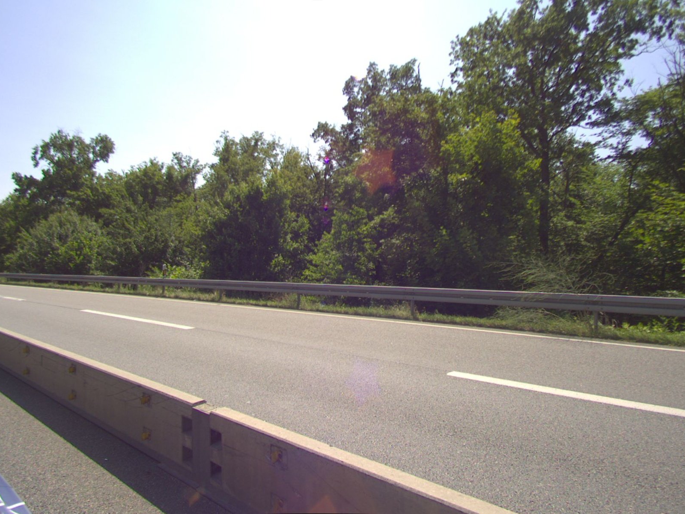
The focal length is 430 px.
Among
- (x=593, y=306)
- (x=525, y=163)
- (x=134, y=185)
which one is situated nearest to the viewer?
(x=593, y=306)

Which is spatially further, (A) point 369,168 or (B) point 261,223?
(B) point 261,223

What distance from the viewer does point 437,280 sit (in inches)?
560

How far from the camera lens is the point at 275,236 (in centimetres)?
1983

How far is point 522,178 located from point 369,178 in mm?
5435

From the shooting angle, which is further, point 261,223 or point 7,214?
point 7,214

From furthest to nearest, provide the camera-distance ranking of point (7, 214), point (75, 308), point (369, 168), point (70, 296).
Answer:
point (7, 214) → point (70, 296) → point (369, 168) → point (75, 308)

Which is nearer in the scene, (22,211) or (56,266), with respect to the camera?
(56,266)

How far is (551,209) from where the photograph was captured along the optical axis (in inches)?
941

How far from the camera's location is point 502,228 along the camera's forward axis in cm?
1489

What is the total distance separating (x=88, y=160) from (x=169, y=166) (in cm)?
2109

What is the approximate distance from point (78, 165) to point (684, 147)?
63.6m

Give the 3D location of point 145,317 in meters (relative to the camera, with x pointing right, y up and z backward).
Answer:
(-5.32, -1.60, -11.29)

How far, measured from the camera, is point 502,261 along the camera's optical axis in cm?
1634

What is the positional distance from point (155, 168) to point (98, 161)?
59.4ft

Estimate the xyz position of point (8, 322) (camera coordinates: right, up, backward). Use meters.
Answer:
(-8.61, -1.63, -10.58)

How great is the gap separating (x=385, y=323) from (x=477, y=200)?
22.6 feet

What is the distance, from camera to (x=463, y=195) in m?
15.2

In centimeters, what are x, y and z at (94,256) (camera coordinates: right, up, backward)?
(-1859, 6, -3112)

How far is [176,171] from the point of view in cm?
4608

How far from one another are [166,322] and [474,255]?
33.6ft

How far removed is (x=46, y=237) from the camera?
3144 centimetres

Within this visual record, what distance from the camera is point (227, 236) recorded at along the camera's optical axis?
20346 mm
